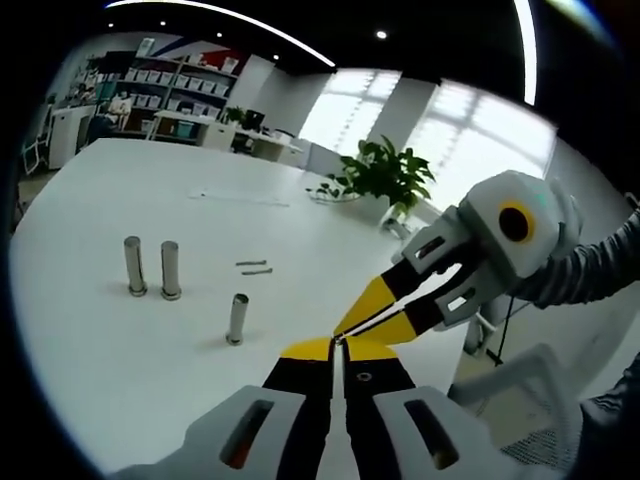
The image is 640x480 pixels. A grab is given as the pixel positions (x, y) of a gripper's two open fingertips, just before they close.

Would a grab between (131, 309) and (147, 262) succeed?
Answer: No

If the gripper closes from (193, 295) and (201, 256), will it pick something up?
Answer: No

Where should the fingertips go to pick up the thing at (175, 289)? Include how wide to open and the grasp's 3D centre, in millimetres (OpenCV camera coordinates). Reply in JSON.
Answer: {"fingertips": [[152, 270], [187, 270]], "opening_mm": 41, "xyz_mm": [-172, 27, 174]}

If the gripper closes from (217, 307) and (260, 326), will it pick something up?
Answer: Yes

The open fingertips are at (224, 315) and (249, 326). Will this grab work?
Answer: Yes

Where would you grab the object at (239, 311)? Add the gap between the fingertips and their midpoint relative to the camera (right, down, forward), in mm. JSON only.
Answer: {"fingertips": [[226, 309], [248, 330]], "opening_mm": 30, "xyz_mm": [-90, 70, 176]}

